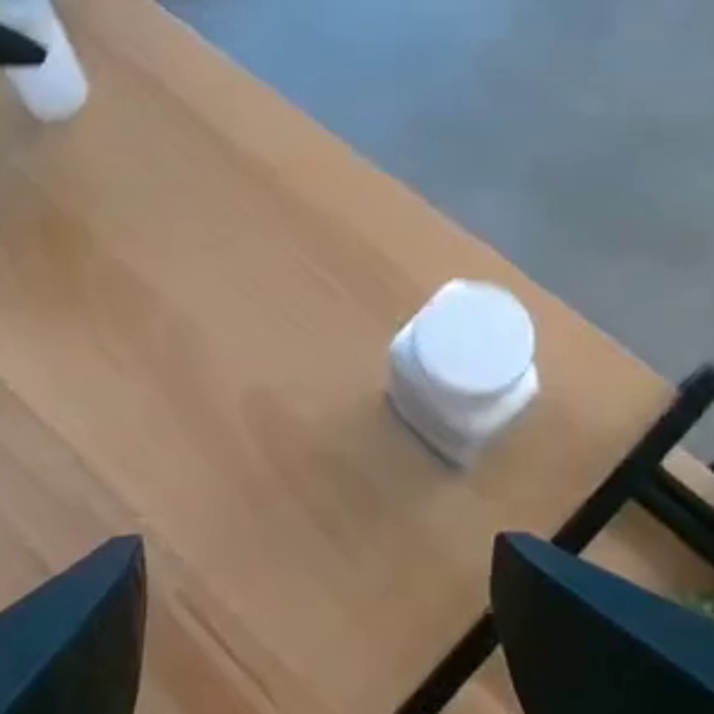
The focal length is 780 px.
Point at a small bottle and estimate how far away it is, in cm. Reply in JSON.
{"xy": [463, 386], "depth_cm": 24.9}
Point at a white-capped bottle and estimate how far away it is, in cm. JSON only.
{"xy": [53, 82], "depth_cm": 38.3}
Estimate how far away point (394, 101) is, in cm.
152.5
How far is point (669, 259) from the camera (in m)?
1.369
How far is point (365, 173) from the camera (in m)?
0.372
